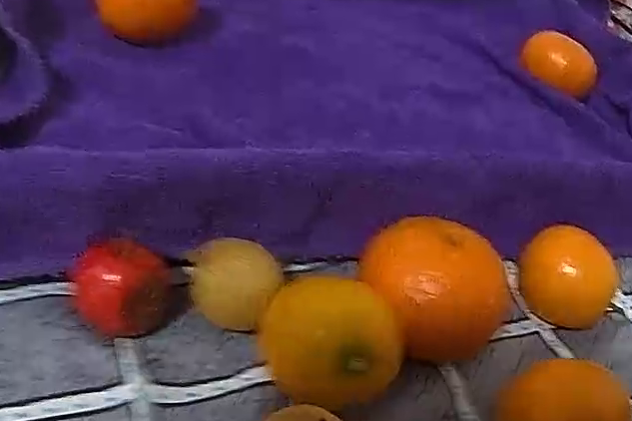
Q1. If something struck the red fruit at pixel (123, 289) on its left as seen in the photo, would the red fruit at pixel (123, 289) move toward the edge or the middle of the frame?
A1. The middle

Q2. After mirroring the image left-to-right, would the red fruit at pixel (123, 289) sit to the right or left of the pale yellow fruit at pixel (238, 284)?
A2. Right

